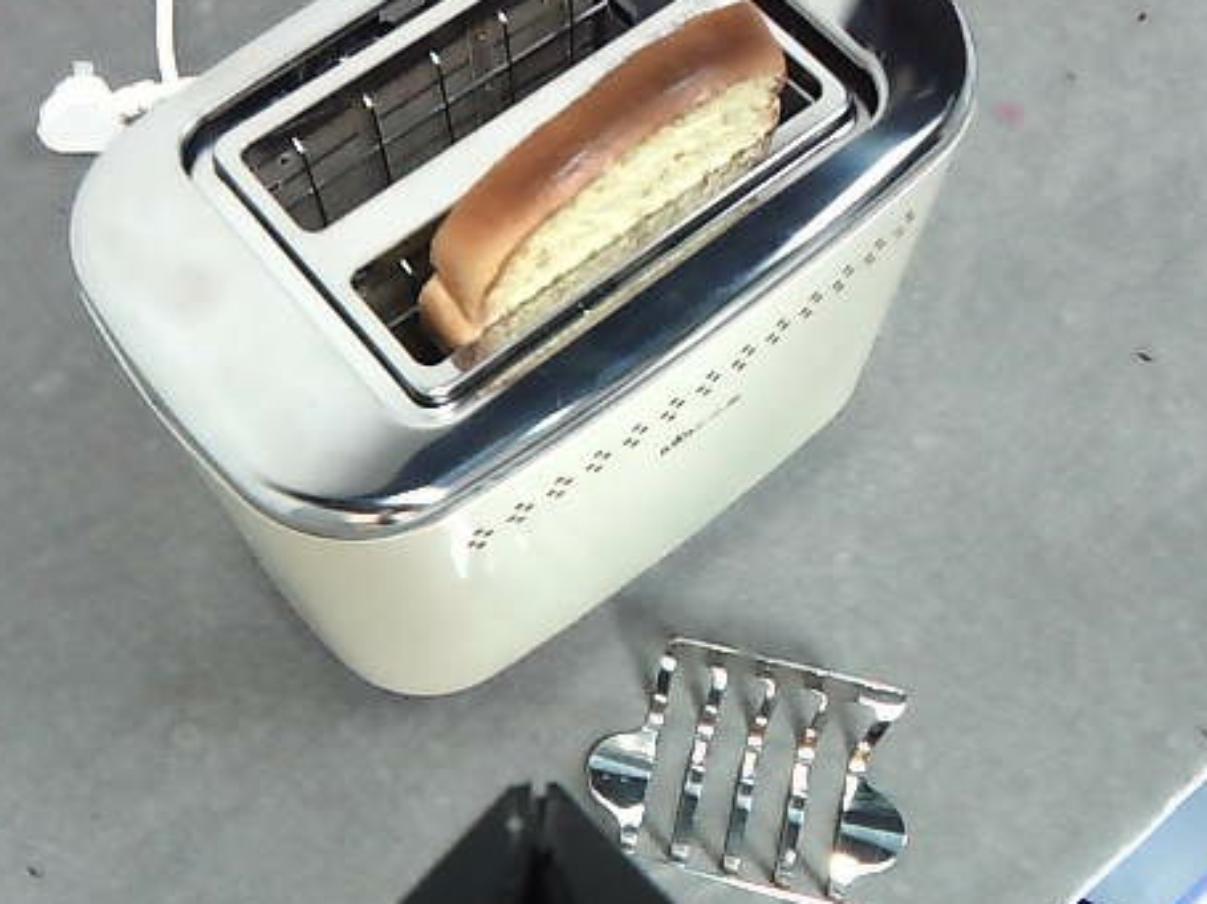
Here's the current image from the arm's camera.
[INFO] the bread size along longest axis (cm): 11
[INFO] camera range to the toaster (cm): 29
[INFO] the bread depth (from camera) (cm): 29
